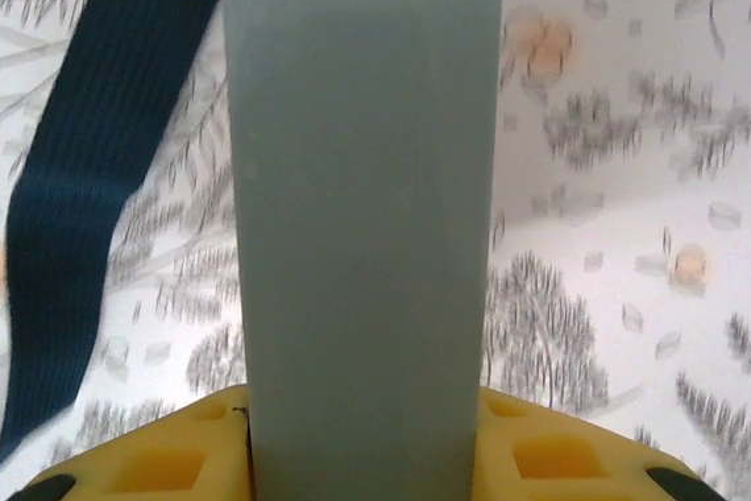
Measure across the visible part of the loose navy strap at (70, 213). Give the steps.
Real size ≈ 2.3 cm
Opposite edges: (12, 192), (113, 229)
Size in pixels = sqrt((113 - 12)^2 + (229 - 192)^2) = 108 px
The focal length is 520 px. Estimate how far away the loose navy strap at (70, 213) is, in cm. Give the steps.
Depth = focal length * real size / size in pixels = 520 * 2.3 / 108 = 11.1 cm
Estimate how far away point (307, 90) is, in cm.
6.0
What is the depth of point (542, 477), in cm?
7.0
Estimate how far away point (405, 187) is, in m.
0.063
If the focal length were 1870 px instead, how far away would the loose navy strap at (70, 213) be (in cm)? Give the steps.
Depth = focal length * real size / size in pixels = 1870 * 2.3 / 108 = 39.8 cm
